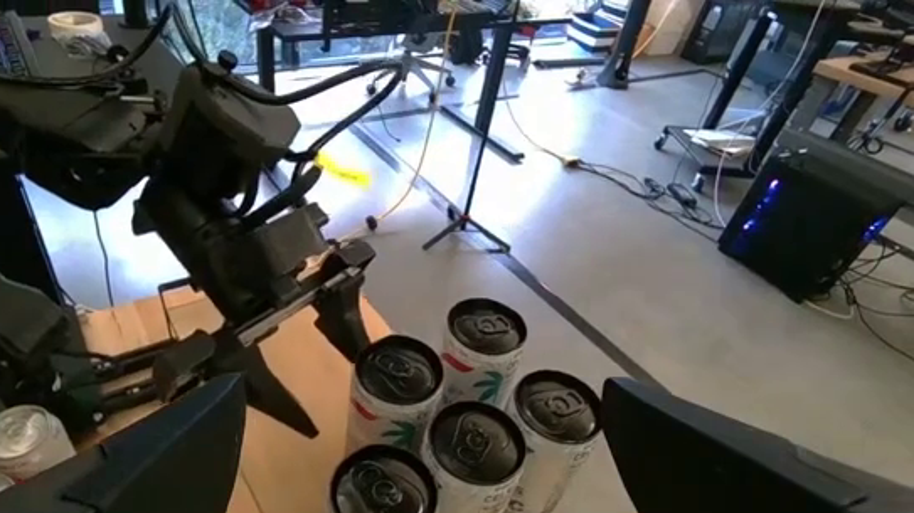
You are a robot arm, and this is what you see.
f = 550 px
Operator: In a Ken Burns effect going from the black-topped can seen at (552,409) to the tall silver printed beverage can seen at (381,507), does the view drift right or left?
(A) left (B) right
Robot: A
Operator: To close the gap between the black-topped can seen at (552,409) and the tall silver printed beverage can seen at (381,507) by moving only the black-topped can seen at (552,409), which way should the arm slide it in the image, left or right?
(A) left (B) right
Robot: A
